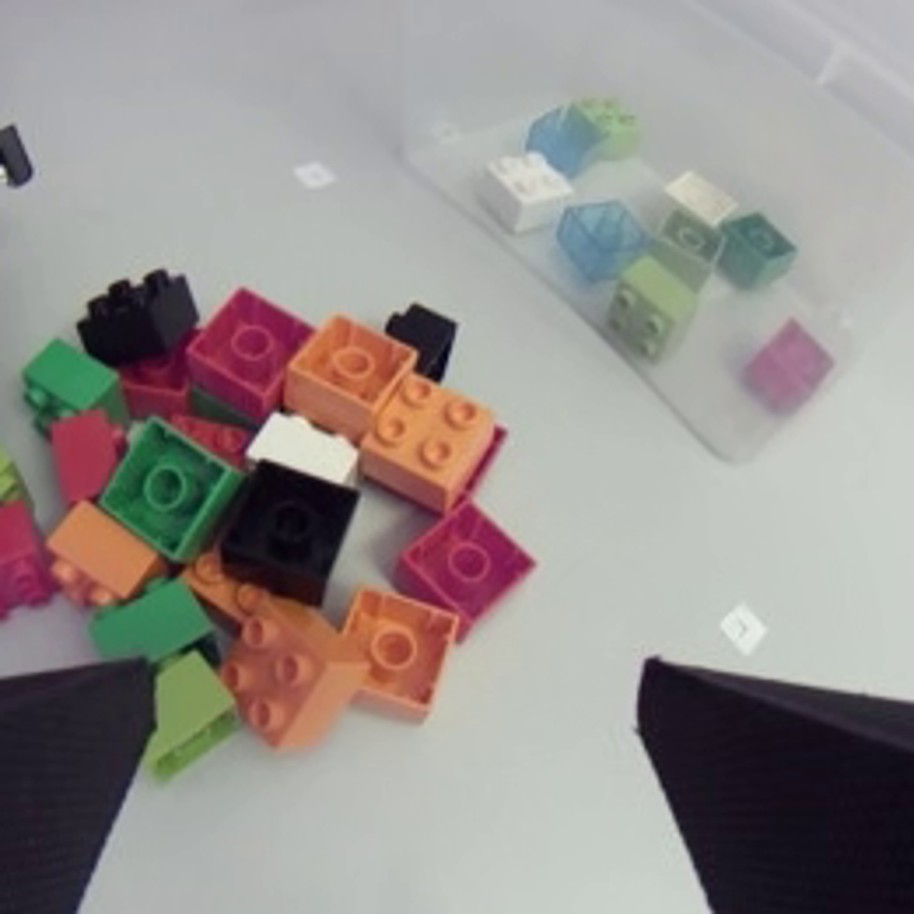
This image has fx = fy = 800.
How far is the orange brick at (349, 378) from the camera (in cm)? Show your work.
Physical size ~ 3.2 cm
Edge pixels: (300, 354), (388, 398)
Size in pixels = sqrt((388 - 300)**2 + (398 - 354)**2) = 98 px
Distance = focal length * physical size / size in pixels = 800 * 3.2 / 98 = 26.1 cm
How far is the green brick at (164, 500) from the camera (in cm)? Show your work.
Physical size ~ 3.2 cm
Edge pixels: (140, 535), (200, 449)
Size in pixels = sqrt((200 - 140)**2 + (535 - 449)**2) = 105 px
Distance = focal length * physical size / size in pixels = 800 * 3.2 / 105 = 24.4 cm
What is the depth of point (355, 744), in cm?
23.4
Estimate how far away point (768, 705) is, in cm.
7.0
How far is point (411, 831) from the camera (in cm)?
22.1
